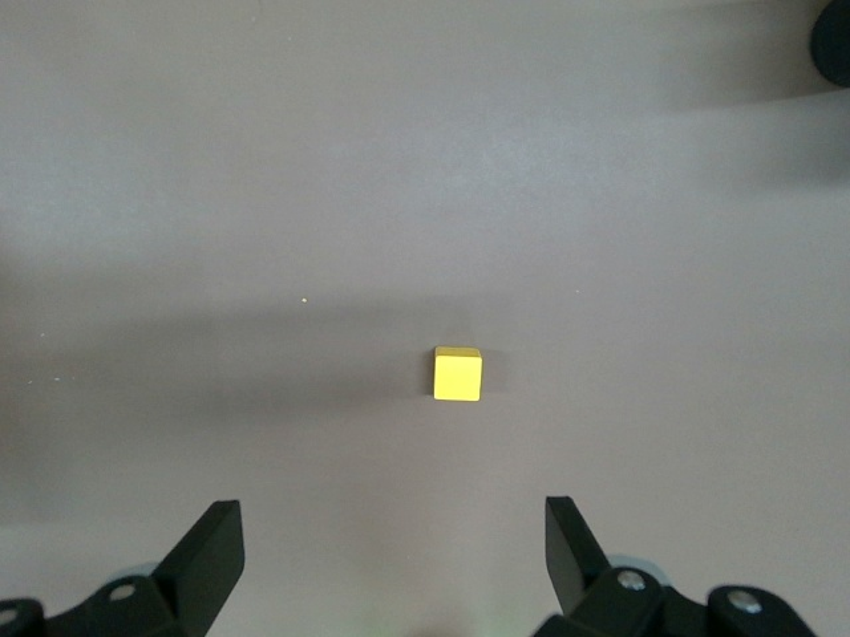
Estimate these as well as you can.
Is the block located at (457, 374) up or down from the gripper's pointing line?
Down.

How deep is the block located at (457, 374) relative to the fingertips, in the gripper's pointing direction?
Approximately 15.0 in.

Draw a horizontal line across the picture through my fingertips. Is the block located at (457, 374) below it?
No.

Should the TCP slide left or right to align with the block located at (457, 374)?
Right.

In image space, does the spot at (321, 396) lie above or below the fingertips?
Above.

